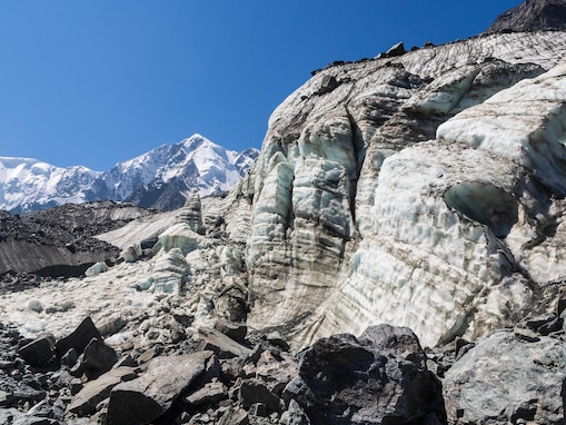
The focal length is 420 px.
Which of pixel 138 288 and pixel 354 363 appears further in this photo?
pixel 138 288

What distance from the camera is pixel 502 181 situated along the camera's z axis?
31.8ft

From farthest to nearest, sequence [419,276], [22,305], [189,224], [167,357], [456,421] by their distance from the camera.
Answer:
[189,224]
[22,305]
[419,276]
[167,357]
[456,421]

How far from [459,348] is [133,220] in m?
50.2

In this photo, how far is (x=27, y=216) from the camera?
196 ft

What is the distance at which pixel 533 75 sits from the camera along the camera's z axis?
16.1 meters

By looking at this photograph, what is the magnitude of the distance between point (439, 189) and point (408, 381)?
599cm

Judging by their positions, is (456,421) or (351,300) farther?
(351,300)

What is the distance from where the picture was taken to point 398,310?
33.2 feet

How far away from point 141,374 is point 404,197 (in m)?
7.46

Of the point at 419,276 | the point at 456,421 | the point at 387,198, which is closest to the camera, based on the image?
the point at 456,421

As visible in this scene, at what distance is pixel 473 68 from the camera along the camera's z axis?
15767mm

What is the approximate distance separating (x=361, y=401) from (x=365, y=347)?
0.65m

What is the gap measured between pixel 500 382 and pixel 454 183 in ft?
20.9

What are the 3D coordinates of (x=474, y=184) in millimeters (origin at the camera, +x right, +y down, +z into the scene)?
(4518, -670, 9815)

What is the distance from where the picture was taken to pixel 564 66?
1195cm

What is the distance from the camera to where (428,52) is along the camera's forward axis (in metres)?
24.2

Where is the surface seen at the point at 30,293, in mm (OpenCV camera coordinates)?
(-12607, 4028, 21377)

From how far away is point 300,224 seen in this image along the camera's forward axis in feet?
54.4

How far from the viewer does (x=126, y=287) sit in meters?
20.7

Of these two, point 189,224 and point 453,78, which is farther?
point 189,224

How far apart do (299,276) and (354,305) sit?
424 centimetres

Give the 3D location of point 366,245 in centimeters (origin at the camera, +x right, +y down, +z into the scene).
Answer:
(253, 99, 1269)
